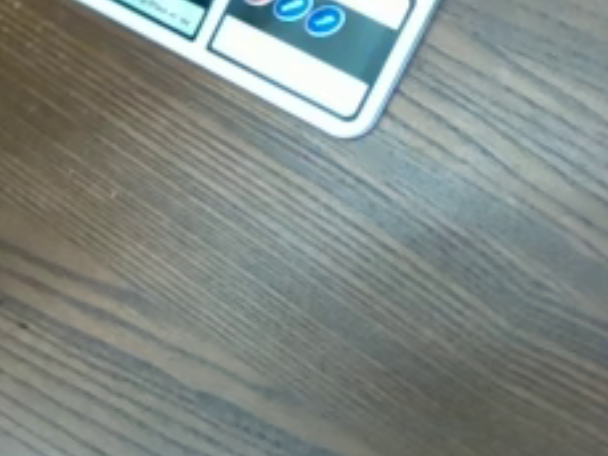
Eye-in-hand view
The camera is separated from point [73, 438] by 372 millimeters.
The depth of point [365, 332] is 353 millimeters.
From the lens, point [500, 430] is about 346 millimeters away.
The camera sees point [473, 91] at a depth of 345 millimeters.
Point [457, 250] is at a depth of 347 millimeters.
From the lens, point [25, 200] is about 374 millimeters away.
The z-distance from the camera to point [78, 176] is 370 millimeters.
